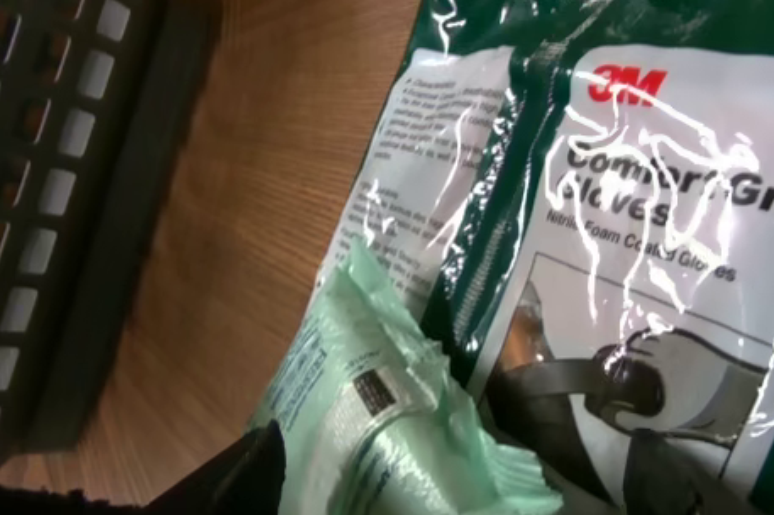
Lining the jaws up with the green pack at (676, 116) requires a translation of 4.1 cm right and 5.2 cm up.
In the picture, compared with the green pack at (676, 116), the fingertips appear lower.
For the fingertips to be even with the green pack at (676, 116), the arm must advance 3.2 cm.
